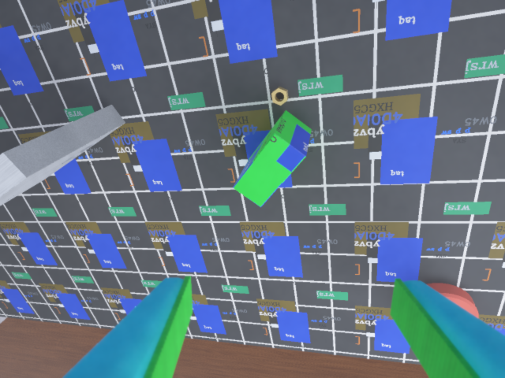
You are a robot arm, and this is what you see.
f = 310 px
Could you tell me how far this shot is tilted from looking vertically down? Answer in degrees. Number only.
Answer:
33
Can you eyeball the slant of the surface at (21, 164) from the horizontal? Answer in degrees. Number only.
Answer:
89
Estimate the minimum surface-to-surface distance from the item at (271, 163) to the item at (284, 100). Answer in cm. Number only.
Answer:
0.8
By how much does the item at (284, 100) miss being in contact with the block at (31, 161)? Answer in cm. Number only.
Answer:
19.6
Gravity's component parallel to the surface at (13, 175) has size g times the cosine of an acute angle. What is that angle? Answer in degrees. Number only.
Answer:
90
